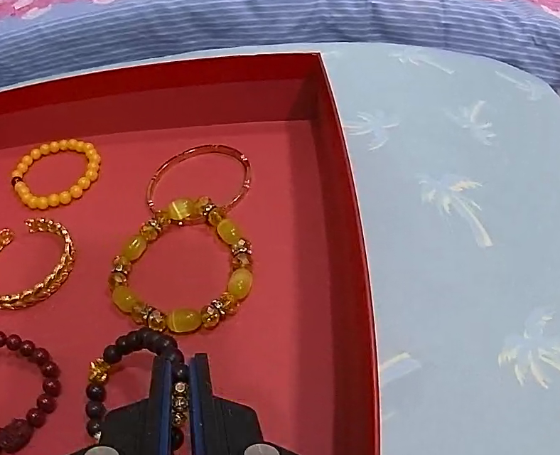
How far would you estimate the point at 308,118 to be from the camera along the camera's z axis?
274 millimetres

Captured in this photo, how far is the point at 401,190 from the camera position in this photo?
9.21 inches

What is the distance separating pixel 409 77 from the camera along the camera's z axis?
31.4 cm

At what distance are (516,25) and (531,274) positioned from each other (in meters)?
0.29

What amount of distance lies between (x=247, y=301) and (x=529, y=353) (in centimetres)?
13.2

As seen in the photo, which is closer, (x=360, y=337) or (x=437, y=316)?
(x=360, y=337)

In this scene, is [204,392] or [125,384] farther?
[125,384]

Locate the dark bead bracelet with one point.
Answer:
(125, 350)

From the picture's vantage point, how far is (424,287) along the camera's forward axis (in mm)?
194

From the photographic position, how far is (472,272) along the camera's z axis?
198 mm

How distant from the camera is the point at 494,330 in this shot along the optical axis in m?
0.18

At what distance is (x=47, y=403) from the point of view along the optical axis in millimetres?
151

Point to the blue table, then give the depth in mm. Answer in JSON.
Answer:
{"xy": [534, 354], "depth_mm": 169}

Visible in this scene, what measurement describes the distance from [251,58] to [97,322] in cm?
16.8

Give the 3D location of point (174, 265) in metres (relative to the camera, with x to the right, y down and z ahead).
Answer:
(-0.050, 0.018, 0.204)

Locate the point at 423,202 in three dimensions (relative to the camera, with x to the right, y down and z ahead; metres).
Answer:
(0.078, -0.014, 0.228)

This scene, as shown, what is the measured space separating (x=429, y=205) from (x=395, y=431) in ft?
0.39

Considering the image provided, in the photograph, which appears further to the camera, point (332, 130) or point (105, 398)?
point (332, 130)

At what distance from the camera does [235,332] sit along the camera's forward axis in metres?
0.18
